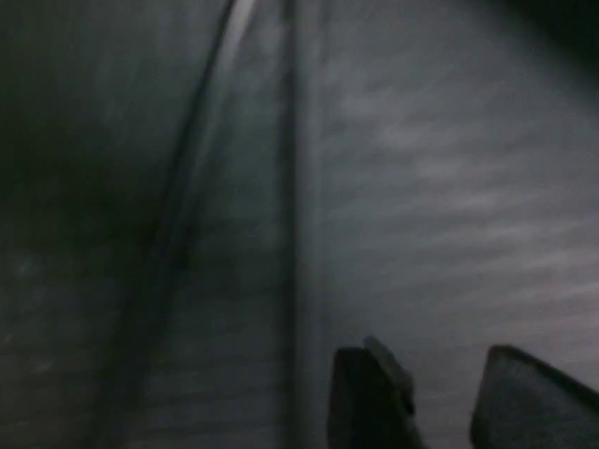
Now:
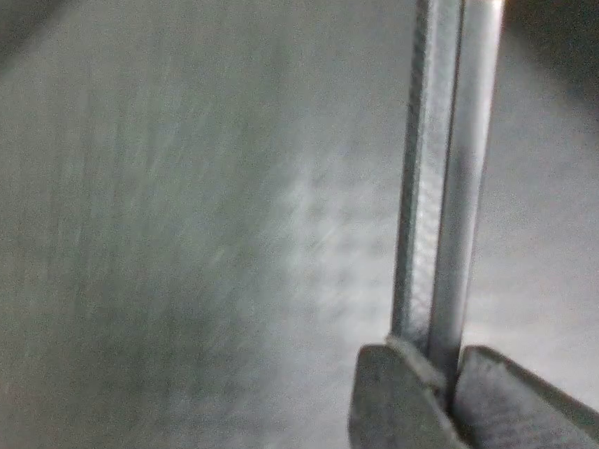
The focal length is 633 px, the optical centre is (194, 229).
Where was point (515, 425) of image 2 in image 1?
on the gripper
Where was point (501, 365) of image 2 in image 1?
on the gripper
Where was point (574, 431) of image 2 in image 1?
on the gripper
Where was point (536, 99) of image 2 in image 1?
out of view
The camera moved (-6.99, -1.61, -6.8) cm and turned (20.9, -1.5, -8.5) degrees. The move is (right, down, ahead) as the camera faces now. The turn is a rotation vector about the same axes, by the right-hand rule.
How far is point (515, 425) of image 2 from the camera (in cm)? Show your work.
Match in image 1: it moves with the camera, so can't triangulate
Estimated depth ≈ 8.6 cm
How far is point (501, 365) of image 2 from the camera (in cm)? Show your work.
Match in image 1: it moves with the camera, so can't triangulate
Estimated depth ≈ 9.8 cm
